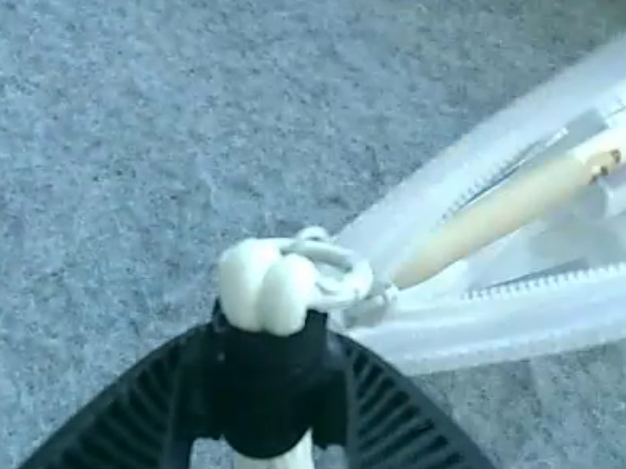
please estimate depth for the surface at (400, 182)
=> 30.4 centimetres
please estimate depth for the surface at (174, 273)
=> 26.0 centimetres
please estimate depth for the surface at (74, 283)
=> 25.1 centimetres
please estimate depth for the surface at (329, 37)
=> 35.0 centimetres
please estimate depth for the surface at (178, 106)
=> 30.6 centimetres
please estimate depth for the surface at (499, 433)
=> 24.9 centimetres
